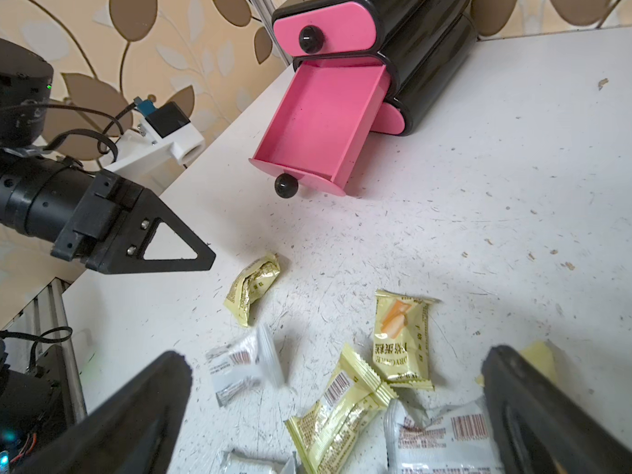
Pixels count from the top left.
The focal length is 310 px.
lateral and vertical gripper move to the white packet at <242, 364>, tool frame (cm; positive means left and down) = (9.0, 19.6)
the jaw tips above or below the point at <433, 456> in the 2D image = above
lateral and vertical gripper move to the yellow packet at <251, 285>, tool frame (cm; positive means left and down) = (9.1, 15.5)
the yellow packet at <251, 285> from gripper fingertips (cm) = 27.6
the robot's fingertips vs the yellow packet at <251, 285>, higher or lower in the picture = lower
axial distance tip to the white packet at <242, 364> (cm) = 14.5
